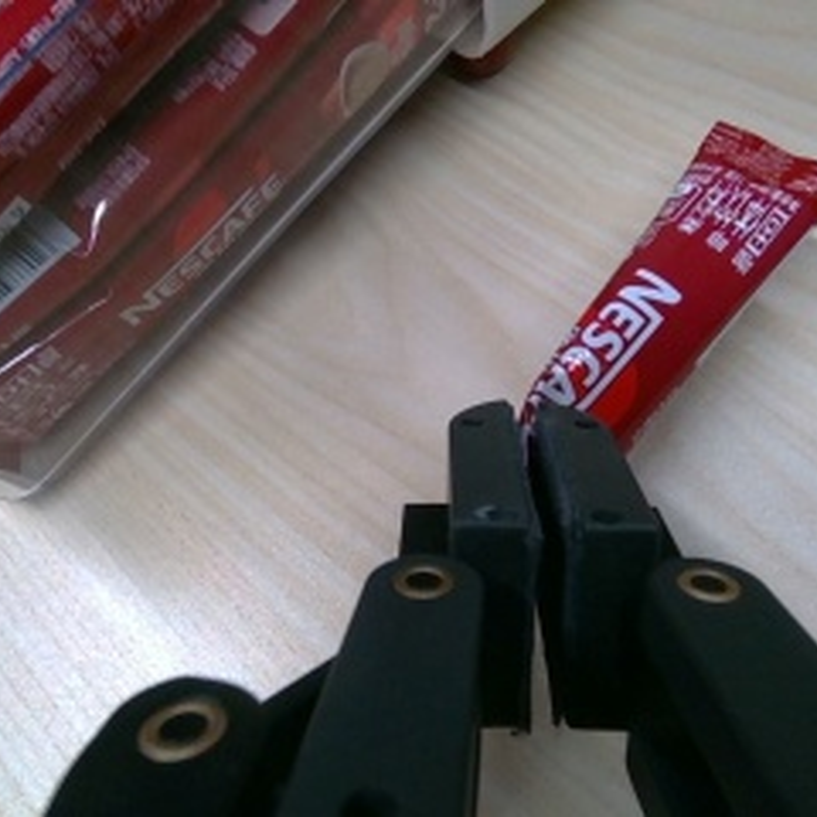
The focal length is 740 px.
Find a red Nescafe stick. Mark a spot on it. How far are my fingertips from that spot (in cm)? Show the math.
Where the fingertips would meet: at (506, 451), depth ~ 11.2 cm
Red Nescafe stick: at (679, 308), depth ~ 10.9 cm
Ahead = object depth - fingertip depth = 10.9 - 11.2 = -0.3 cm
Right of the fingertips ~ 2.5 cm
Down from the fingertips ~ -2.1 cm
Distance = sqrt(ahead**2 + right**2 + down**2) = sqrt((-0.3)**2 + 2.5**2 + (-2.1)**2) = 3.3 cm
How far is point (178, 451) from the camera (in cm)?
14.4
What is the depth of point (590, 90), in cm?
17.7
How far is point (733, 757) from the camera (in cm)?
5.1
